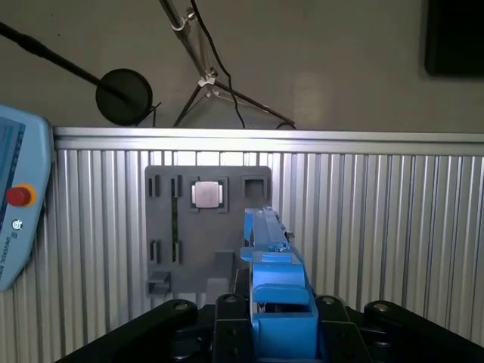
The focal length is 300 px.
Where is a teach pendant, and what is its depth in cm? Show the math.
Position in the image: (19, 212)
Edge pixels: (26, 112), (26, 263)
Size in pixels = 263 − 112 = 151 px
Real size ≈ 24.1 cm
Distance from the camera = focal length × real size ÷ size in pixels = 300 × 24.1 ÷ 151 = 47.9 cm
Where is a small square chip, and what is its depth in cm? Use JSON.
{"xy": [208, 193], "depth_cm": 47.5}
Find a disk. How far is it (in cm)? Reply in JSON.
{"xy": [266, 235], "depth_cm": 16.0}
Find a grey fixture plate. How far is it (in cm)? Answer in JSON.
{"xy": [228, 228], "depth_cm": 49.1}
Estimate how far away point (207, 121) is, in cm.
123.9
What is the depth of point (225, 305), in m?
0.107
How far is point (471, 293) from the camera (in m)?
0.513
